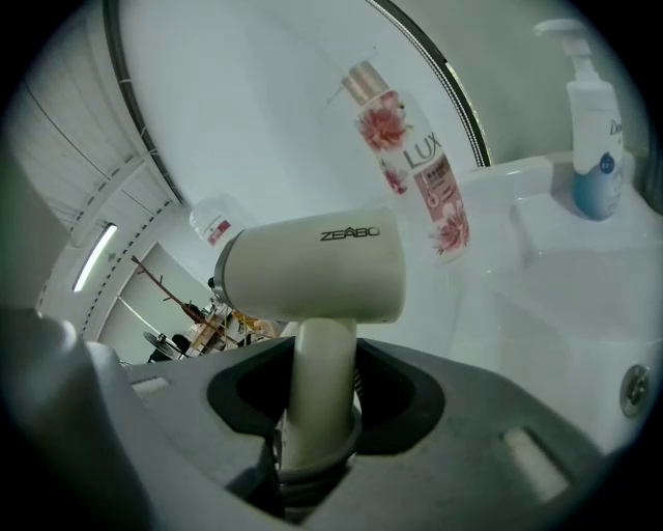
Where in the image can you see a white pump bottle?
(593, 135)

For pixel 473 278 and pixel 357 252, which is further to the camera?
pixel 473 278

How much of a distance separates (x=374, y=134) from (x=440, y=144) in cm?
6.5

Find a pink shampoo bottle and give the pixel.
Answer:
(410, 155)

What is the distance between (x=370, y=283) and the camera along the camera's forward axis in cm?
7.3

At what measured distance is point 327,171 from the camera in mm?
298

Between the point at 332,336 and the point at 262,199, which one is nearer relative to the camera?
the point at 332,336

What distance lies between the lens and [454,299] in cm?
14.6

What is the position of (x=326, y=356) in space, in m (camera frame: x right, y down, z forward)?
(-0.002, 0.049, 0.078)

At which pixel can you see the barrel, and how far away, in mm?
[311, 272], 79 mm

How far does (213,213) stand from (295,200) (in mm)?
763

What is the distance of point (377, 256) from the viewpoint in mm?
72

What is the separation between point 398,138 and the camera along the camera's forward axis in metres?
0.10

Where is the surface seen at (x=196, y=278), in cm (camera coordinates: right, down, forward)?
(-299.5, 30.1, 286.3)

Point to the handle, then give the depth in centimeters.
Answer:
[322,373], 7.4 centimeters

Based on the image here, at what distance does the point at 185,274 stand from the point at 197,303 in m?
0.74

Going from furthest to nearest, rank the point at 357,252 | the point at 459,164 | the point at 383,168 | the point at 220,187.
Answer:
the point at 220,187 → the point at 459,164 → the point at 383,168 → the point at 357,252

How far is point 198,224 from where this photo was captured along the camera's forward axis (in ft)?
2.65

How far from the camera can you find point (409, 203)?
5.20 inches

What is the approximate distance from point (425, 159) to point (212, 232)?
43.96 inches

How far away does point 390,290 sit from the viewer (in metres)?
0.07
